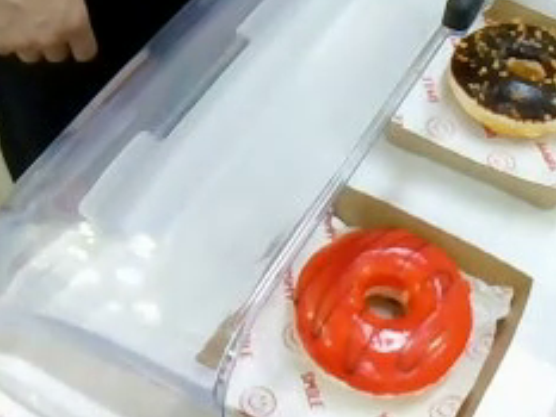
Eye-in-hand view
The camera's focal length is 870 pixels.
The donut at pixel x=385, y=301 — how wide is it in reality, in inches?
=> About 3.5 in, judging by the image.
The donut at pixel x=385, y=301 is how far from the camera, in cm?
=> Maybe 44.1 cm.
